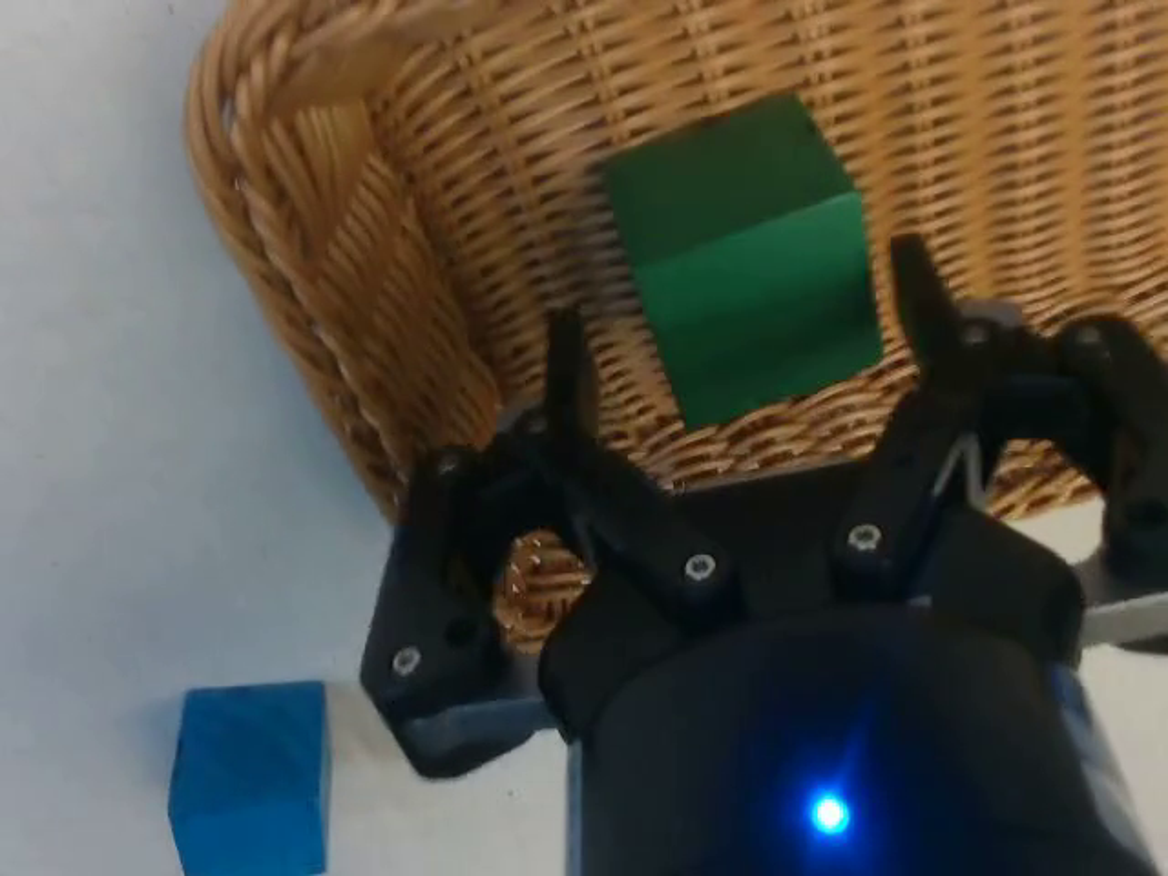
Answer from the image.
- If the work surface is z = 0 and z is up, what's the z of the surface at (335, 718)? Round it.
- 0 inches
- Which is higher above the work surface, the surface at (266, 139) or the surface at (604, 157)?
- the surface at (266, 139)
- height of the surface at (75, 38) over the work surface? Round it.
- 0 inches
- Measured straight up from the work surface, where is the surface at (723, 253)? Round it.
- 3 inches
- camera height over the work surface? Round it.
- 10 inches
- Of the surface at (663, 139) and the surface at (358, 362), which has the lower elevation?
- the surface at (663, 139)
